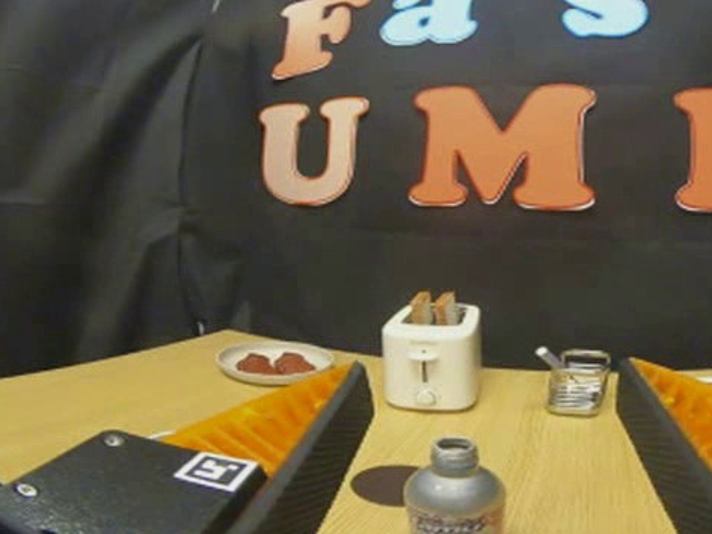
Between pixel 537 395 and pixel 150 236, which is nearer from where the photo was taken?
pixel 537 395

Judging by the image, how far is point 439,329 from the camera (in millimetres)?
712

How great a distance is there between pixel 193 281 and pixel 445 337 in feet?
2.557

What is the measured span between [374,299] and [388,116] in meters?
0.447

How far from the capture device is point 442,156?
0.959m

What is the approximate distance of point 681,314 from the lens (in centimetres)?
78.2

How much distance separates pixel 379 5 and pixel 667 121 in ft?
2.345

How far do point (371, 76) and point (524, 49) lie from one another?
13.50 inches

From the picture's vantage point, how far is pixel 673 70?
73.0 centimetres

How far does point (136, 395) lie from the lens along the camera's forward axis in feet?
2.403

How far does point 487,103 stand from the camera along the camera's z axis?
90.6 centimetres

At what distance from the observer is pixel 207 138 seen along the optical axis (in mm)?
1218

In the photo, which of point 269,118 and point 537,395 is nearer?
point 537,395

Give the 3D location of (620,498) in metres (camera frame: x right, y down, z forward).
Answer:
(0.255, 0.299, 0.420)

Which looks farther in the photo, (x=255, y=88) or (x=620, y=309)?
(x=255, y=88)

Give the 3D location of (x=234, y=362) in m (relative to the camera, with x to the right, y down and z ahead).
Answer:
(-0.243, 0.216, 0.935)

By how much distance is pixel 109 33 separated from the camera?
0.998 meters

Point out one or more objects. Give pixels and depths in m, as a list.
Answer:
- dark round coaster (383,484): 0.508 m
- toaster (432,358): 0.689 m
- cup (578,383): 0.645 m
- plate (234,370): 0.862 m
- bottle (454,507): 0.311 m
